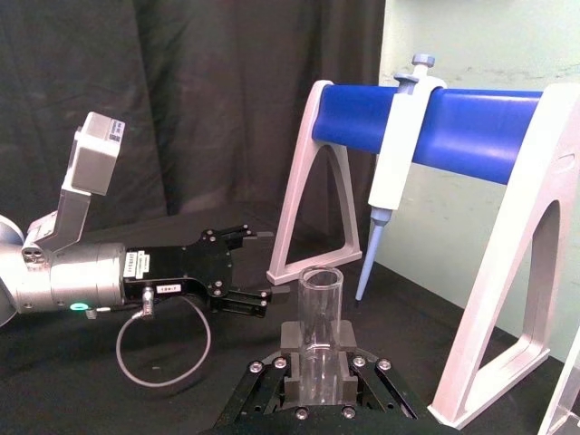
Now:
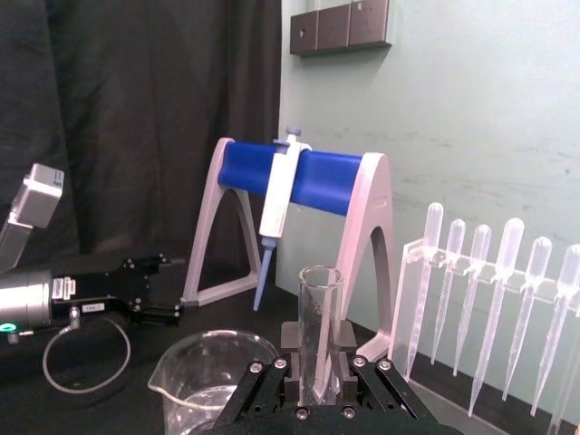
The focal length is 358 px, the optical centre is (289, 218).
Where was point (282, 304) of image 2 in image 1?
[384, 285]
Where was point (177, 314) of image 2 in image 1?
[264, 302]
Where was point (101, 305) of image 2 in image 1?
[178, 287]
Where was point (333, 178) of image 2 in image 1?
[483, 127]
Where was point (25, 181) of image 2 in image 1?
[77, 136]
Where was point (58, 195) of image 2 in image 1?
[114, 153]
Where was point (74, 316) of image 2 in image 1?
[148, 299]
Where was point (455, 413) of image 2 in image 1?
out of view
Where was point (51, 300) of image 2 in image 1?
[122, 279]
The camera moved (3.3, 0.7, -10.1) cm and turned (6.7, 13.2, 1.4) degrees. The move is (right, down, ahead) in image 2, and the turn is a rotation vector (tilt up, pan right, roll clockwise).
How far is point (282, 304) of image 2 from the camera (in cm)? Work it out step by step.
In image 1: (384, 285)
Lens distortion: small
Corrected for the turn = (384, 285) rotated by (-6.7, -13.2, -1.4) degrees = (303, 325)
Parallax in x = 303 - 282 = 21 px
Pixels from centre = 303 - 289 = 14 px
Depth = (focal length × move right - pixels from centre × move ahead) / parallax = (358 × 3.3 - 14 × (-10.1)) / 21 = (1181.4 - (-141.4)) / 21 = 1322.8 / 21 = 63.0 cm
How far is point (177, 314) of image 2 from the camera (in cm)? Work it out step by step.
In image 1: (264, 302)
Lens distortion: small
Corrected for the turn = (264, 302) rotated by (-6.7, -13.2, -1.4) degrees = (178, 354)
Parallax in y = 354 - 314 = 40 px
Pixels from centre = 354 - 218 = 136 px
Depth = (focal length × move down - pixels from centre × move ahead) / parallax = (358 × 0.7 - 136 × (-10.1)) / 40 = (250.6 - (-1373.6)) / 40 = 1624.2 / 40 = 40.6 cm
